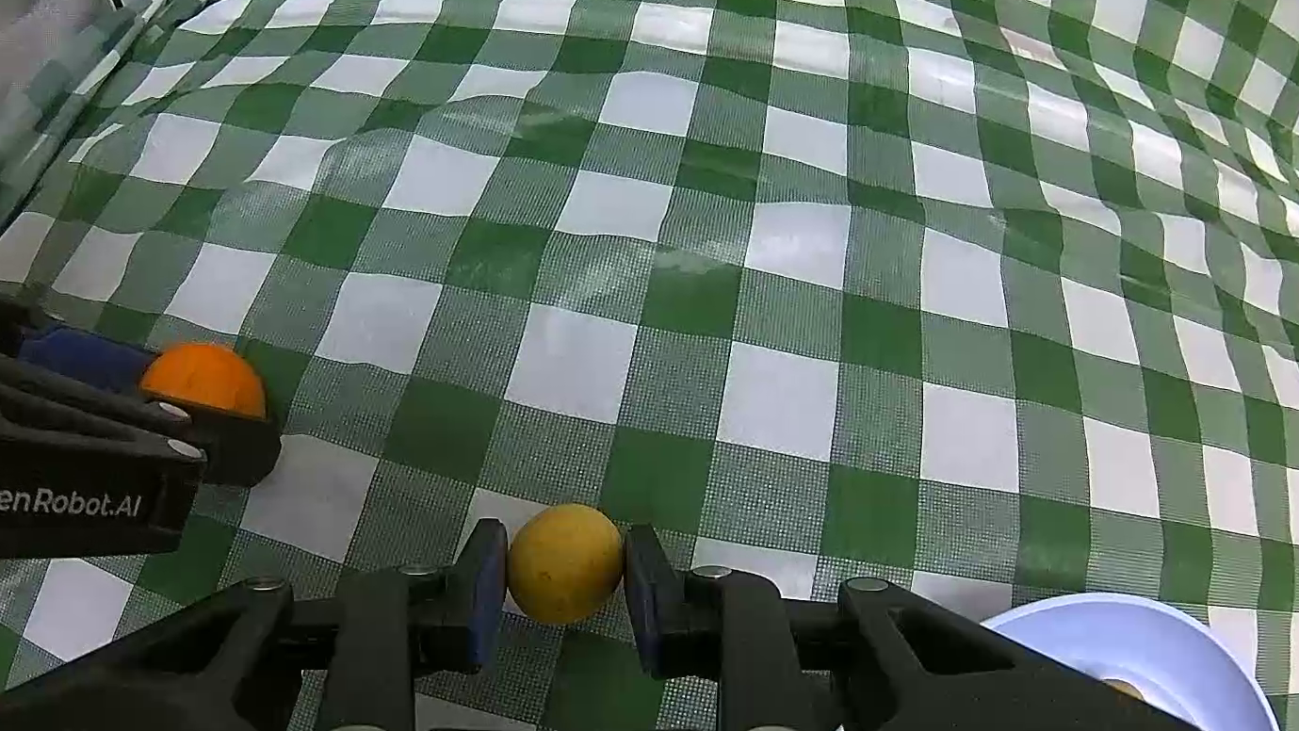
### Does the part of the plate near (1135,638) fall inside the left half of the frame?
No

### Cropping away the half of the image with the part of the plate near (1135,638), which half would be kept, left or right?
Left

